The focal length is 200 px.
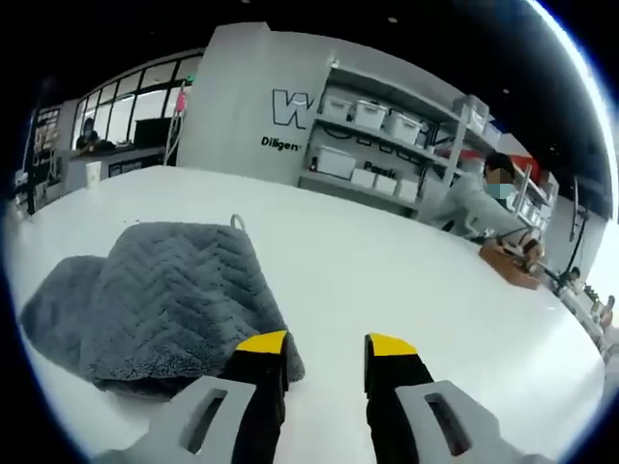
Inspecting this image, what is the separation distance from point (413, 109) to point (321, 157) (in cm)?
135.1

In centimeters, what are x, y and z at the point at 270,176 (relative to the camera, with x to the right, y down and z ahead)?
(-62.1, -80.9, 241.2)

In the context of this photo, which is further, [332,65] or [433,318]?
[332,65]

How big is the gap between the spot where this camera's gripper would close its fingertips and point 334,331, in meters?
0.092

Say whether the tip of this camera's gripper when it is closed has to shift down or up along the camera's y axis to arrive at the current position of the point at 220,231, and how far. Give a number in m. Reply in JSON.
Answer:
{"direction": "up", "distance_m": 0.066}

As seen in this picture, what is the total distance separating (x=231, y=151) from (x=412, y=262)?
2.518 metres

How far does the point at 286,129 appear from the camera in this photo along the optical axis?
2171 millimetres

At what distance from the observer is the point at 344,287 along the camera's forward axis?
0.289m

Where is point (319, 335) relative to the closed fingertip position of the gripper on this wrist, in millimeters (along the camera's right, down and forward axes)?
(-12, 43, 70)

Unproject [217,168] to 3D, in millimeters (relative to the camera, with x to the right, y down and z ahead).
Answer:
(-1332, -940, 2291)

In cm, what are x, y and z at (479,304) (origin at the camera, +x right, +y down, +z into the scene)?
(34.3, 13.8, 32.9)

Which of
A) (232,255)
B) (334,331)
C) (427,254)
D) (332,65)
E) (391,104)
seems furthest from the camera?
(391,104)

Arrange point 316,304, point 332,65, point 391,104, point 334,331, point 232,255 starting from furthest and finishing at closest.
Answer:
point 391,104 → point 332,65 → point 316,304 → point 334,331 → point 232,255

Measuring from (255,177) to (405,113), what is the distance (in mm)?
2087

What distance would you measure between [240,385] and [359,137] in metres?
2.573

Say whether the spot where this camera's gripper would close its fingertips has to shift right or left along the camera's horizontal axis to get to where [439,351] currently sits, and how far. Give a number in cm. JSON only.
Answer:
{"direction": "right", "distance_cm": 14.2}

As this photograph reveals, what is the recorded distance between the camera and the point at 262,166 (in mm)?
2352

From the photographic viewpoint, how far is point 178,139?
6.175 ft

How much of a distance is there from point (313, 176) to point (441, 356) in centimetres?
189.3

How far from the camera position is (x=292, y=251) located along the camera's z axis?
13.53 inches

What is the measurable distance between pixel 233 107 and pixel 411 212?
2.692 m

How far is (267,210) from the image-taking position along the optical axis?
498mm

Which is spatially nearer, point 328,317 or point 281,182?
point 328,317

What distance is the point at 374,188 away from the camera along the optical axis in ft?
6.882

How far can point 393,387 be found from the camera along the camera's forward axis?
0.208 ft

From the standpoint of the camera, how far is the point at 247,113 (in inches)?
80.19

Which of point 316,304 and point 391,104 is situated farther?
point 391,104
